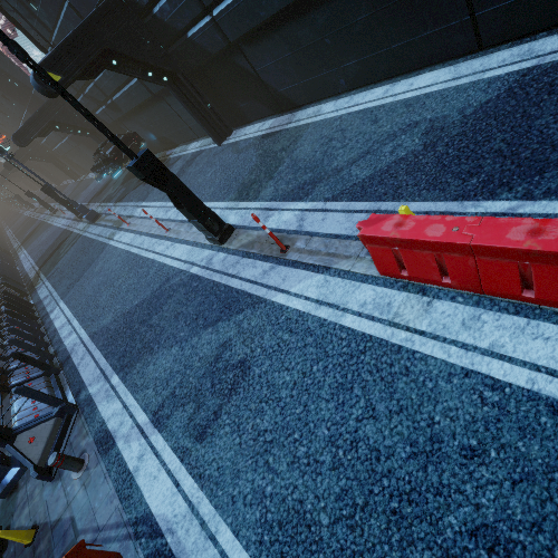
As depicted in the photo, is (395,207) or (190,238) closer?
(395,207)

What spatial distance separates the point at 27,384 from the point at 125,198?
1107cm

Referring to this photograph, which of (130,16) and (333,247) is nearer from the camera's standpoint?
(333,247)

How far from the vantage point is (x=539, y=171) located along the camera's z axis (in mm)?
4330

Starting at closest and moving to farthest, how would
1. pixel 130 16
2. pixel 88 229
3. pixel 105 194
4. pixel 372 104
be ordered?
1. pixel 372 104
2. pixel 130 16
3. pixel 88 229
4. pixel 105 194

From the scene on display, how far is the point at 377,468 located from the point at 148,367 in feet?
17.4

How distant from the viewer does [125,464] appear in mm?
5986

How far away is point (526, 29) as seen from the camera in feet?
19.5

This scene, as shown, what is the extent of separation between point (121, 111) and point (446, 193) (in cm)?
1748

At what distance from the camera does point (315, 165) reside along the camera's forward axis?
8.02 metres

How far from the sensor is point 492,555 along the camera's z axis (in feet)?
8.50

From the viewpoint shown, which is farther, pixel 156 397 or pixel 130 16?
pixel 130 16

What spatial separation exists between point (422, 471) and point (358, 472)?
0.66m

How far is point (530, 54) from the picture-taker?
5.73 metres

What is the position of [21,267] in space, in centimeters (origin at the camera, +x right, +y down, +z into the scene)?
(-1780, -77, 2575)

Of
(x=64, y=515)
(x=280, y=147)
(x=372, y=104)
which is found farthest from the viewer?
(x=280, y=147)

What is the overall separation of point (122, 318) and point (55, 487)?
13.2ft

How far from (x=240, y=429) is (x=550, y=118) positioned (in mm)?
5948

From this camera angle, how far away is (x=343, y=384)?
4294 millimetres

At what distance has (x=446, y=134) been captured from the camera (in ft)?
19.2

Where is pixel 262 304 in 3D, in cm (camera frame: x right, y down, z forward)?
(-27, 45, 624)

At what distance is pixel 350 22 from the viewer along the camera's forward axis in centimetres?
764

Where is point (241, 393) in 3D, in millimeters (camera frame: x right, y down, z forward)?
(-545, 1705, 5281)
